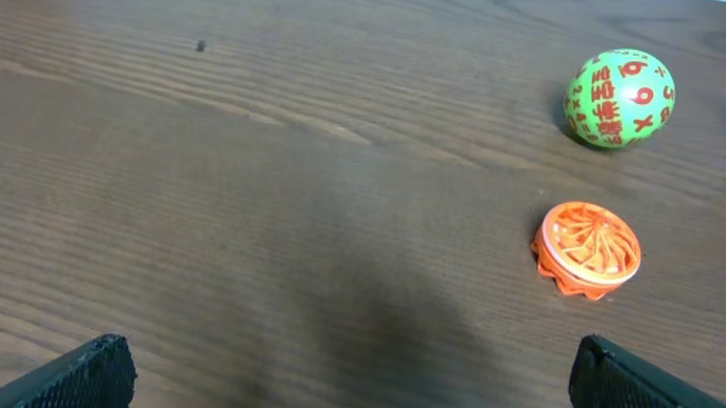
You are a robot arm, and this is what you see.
**Could you check which is nearer to the camera, the surface at [669, 99] or the surface at [129, 228]?**
The surface at [129, 228].

**What's the camera depth reading for the surface at [288, 304]?**
23.2 cm.

**What's the range from the camera to the surface at [20, 218]?**
24.5 cm.

